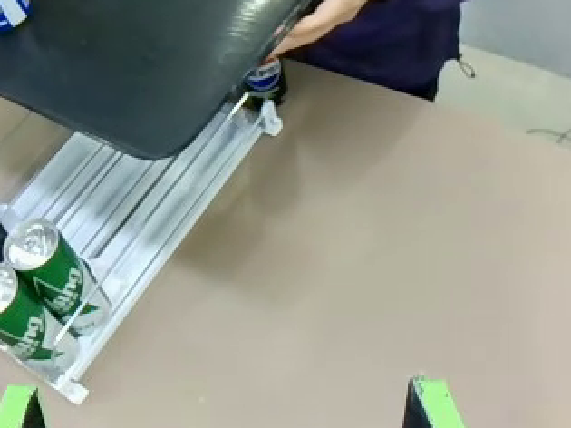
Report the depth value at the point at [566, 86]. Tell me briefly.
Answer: About 1.88 meters.
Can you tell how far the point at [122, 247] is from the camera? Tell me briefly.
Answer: Maybe 0.68 meters.
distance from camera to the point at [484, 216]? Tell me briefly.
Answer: Depth: 0.65 meters.
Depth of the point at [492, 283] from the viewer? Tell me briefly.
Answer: Roughly 0.60 meters from the viewpoint.
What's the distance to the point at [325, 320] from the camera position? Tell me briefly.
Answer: About 0.61 meters from the camera.
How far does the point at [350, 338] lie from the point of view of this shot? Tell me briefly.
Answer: Roughly 0.59 meters.
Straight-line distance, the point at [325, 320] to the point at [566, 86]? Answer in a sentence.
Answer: They're about 1.60 meters apart.
